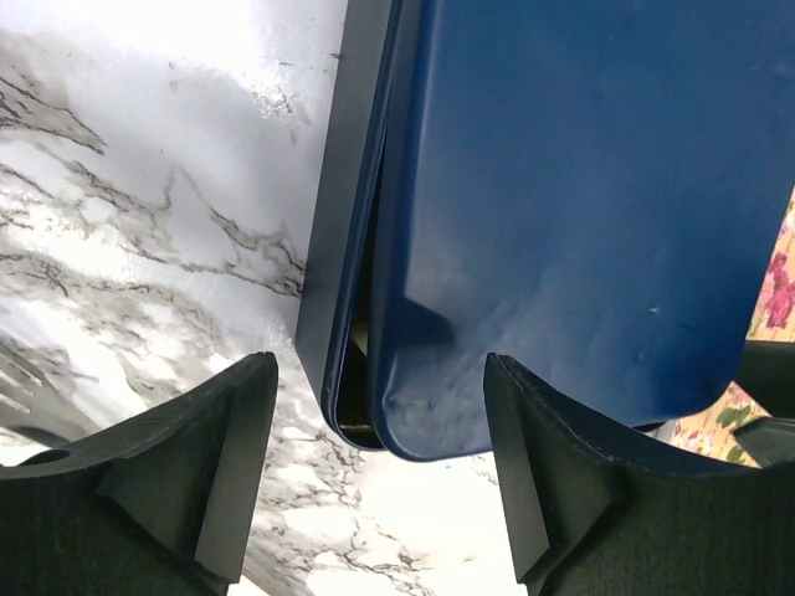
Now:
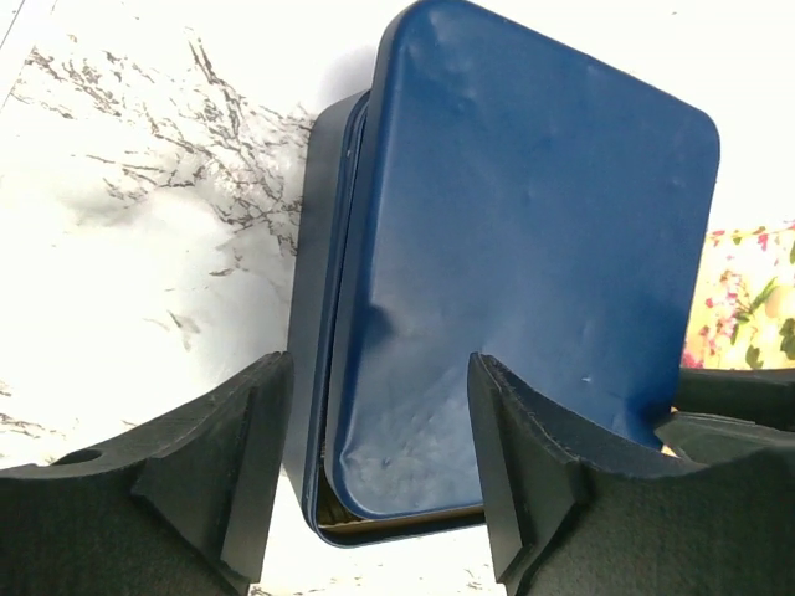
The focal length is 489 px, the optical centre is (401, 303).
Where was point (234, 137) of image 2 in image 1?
out of view
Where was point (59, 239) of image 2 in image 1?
out of view
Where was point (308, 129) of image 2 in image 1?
out of view
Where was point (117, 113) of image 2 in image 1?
out of view
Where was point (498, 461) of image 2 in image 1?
on the gripper
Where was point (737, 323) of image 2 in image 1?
out of view
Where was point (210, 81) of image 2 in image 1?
out of view
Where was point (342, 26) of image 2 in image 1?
out of view
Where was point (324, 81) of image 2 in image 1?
out of view
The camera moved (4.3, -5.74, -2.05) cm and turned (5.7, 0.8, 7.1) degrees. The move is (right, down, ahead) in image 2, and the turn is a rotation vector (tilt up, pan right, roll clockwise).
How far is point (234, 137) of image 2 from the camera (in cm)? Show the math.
In image 1: out of view, so can't triangulate
Depth ≈ 19.9 cm
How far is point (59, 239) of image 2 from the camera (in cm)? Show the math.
In image 1: out of view, so can't triangulate
Depth ≈ 18.2 cm
